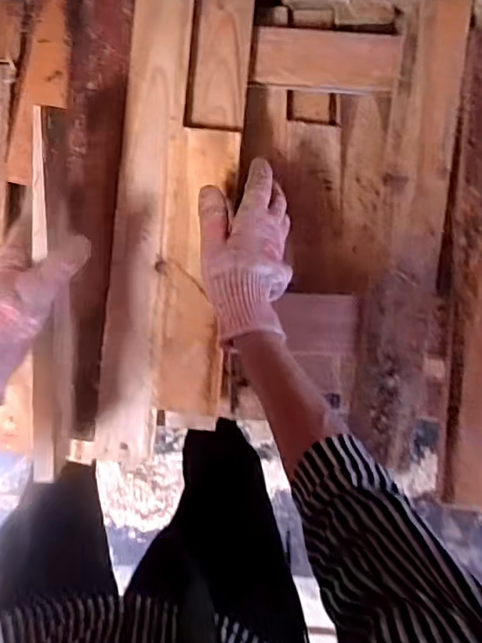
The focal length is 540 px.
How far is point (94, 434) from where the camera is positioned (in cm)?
59.0

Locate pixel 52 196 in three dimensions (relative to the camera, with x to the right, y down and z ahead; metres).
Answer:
(-0.172, -0.114, 0.463)

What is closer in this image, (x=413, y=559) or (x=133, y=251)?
(x=413, y=559)

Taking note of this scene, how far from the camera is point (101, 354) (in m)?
0.57

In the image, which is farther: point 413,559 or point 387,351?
point 387,351

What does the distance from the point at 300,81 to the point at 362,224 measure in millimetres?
183

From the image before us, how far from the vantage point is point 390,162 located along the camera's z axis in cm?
59.9

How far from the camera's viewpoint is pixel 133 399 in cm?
59.3

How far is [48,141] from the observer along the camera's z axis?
438mm

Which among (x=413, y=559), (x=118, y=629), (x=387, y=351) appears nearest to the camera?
(x=413, y=559)

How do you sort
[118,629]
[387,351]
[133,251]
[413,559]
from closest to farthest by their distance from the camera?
1. [413,559]
2. [118,629]
3. [133,251]
4. [387,351]

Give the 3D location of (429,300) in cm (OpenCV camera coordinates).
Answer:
(19.2, -3.3, 62.3)

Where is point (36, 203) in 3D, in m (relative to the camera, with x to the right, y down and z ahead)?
(-0.182, -0.104, 0.451)

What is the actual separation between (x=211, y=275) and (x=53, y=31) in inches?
12.76

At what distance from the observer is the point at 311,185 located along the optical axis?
64.8 cm

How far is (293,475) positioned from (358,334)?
0.21 meters

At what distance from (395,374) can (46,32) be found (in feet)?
1.72

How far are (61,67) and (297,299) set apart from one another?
375mm

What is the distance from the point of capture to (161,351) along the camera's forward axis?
586 mm

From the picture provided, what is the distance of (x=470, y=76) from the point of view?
23.43 inches

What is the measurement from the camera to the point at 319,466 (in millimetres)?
446

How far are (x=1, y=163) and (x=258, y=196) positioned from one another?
27.9 centimetres

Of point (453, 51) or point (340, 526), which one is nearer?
point (340, 526)
